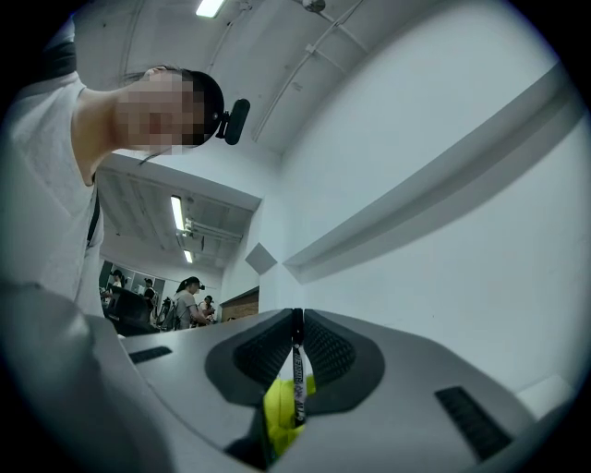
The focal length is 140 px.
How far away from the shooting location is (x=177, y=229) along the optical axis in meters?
2.891

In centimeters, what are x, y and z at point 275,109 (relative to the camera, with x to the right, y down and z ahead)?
(-28.8, -167.0, 141.6)

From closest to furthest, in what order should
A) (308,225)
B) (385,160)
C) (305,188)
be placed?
1. (385,160)
2. (308,225)
3. (305,188)

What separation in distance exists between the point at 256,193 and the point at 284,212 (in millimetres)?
412

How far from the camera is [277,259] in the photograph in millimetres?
1053

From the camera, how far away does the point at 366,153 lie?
23.57 inches

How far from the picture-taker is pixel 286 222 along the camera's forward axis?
3.841 feet

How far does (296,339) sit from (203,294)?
7.083 meters

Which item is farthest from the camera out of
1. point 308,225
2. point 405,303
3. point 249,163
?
point 249,163

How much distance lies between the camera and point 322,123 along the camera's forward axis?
1.132 m

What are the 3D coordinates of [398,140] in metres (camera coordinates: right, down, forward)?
(0.430, -0.417, 0.447)

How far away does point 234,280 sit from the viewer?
2.942 metres

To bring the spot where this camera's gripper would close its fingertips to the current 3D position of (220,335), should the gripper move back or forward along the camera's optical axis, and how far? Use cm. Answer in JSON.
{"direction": "back", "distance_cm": 5.0}

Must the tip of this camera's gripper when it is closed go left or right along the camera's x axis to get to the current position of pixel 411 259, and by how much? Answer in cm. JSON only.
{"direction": "right", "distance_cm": 46.5}

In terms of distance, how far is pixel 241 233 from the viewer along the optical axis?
142.45 inches

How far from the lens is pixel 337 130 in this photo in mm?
877

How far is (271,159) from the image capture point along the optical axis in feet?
6.127

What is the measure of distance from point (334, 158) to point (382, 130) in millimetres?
345

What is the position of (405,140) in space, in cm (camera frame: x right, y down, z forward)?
(44.4, -40.1, 41.7)

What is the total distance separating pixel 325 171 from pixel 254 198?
82.3cm

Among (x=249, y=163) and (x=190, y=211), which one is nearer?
(x=249, y=163)

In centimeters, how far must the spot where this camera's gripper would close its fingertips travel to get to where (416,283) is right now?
57.4

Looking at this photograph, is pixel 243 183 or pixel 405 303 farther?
pixel 243 183

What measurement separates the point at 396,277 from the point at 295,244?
0.637 m

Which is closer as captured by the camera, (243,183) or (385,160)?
(385,160)

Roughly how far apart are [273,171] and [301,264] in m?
1.335

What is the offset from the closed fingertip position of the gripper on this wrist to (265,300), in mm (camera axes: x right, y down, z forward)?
(-261, 465, 977)
